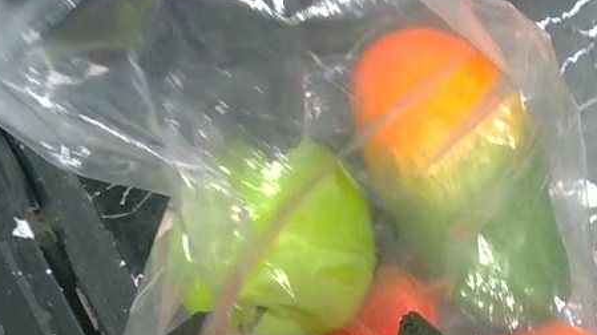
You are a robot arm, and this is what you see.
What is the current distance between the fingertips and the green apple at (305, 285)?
Approximately 0.051 m
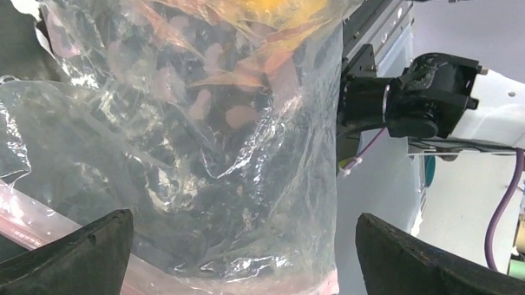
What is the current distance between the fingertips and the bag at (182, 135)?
Approximately 0.143 m
